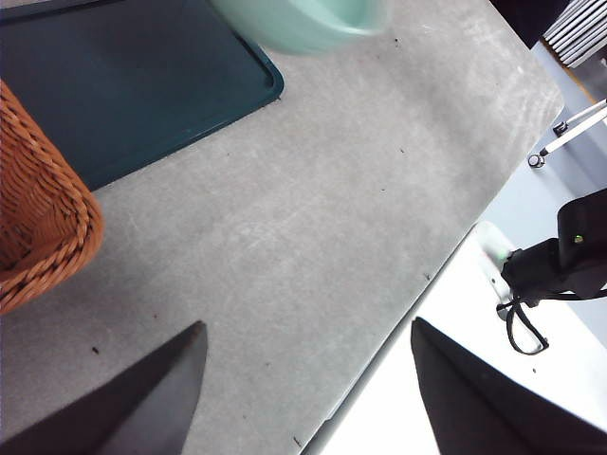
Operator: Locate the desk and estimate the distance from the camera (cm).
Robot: <285, 218>, 39.9 cm
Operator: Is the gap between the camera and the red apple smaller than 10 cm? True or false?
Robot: There isn't a red apple in this view.
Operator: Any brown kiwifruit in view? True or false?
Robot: False.
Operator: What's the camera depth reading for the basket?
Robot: 27.2 cm.
